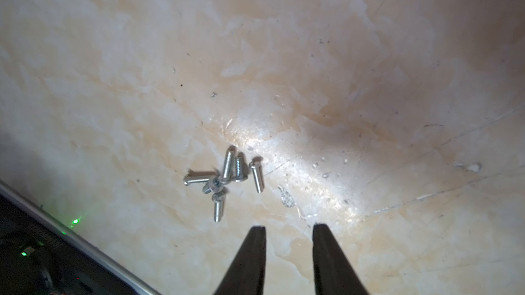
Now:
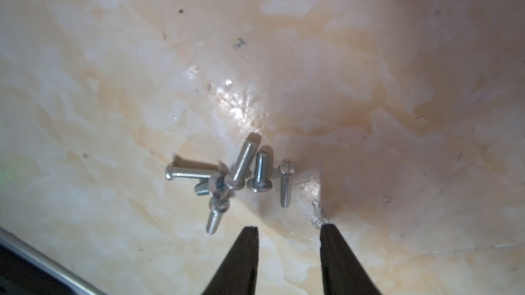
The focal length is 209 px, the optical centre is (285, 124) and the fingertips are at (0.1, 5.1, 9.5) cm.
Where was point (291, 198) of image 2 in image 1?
[264, 186]
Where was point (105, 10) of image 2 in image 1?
[144, 93]
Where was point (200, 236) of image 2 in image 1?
[212, 228]
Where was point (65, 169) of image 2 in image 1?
[127, 192]
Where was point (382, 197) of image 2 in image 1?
[322, 174]
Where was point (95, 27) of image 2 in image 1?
[140, 103]
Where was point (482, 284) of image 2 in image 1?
[423, 235]
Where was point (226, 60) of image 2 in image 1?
[208, 105]
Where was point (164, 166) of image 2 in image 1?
[182, 178]
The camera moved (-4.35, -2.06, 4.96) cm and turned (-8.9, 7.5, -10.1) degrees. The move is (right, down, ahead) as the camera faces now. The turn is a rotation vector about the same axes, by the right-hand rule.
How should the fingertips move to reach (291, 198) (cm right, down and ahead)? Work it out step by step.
Same point in image 1: (264, 186)
Lens distortion: small
Without the rotation = (264, 186) rotated by (8.9, -7.5, 10.1) degrees = (229, 146)
Disparity in x = 229 − 291 = -62 px
Pixels from centre = 229 − 285 = -56 px
Depth = (focal length × move right − pixels from centre × move ahead) / disparity = (209 × (-4.35) − (-56) × 4.96) / (-62) = (-909.15 − (-277.76)) / (-62) = -631.39 / (-62) = 10.2 cm
Right of the camera ≈ 0.3 cm
Down from the camera ≈ 3.4 cm
From the fingertips = (right, down, depth) − fingertips = (0.3, 3.4, 10.2) − (0.1, 5.1, 9.5) = (0.2, -1.7, 0.7) cm
Between the fingers? maybe
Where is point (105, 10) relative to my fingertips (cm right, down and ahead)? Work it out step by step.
Same point in image 1: (144, 93)
Lens distortion: small, but non-square pixels can throw off triangulation
Estimated depth ≈ 8.1 cm
Right of the camera ≈ -7.0 cm
Down from the camera ≈ -4.1 cm
From the fingertips = (right, down, depth) − fingertips = (-7.0, -4.1, 8.1) − (0.1, 5.1, 9.5) = (-7.1, -9.2, -1.4) cm
Between the fingers? no
